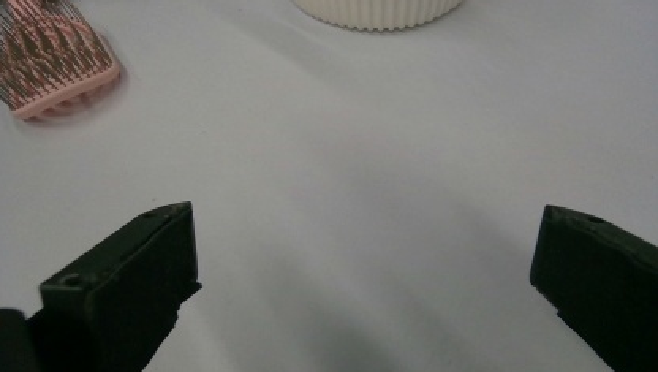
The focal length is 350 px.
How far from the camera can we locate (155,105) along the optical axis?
0.221 meters

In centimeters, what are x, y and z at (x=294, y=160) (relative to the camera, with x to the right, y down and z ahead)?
(-1.8, -1.3, 18.1)

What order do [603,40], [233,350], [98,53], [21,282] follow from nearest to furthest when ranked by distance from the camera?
[233,350] → [21,282] → [603,40] → [98,53]

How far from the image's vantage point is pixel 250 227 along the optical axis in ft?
0.530

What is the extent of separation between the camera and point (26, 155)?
8.22 inches

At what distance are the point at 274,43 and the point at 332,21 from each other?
0.045m

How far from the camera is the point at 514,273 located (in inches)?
5.32

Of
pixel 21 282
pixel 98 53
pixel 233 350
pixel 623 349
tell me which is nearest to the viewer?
pixel 623 349

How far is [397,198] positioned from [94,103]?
0.695 ft

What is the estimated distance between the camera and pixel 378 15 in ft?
0.739

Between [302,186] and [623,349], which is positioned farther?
[302,186]

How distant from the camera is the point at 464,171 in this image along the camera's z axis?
165 millimetres

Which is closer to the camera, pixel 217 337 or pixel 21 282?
pixel 217 337

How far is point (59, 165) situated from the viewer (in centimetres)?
20.0

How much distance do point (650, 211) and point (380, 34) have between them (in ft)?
0.585

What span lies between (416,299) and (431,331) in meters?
0.012

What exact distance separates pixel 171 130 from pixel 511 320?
198mm

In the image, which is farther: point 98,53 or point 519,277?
point 98,53

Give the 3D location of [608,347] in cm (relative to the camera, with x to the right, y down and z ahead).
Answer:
(5.7, 3.3, 7.0)

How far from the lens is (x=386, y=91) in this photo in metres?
0.203

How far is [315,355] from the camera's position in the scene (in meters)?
0.127

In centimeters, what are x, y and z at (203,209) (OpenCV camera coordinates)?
(-6.2, 1.2, 17.0)
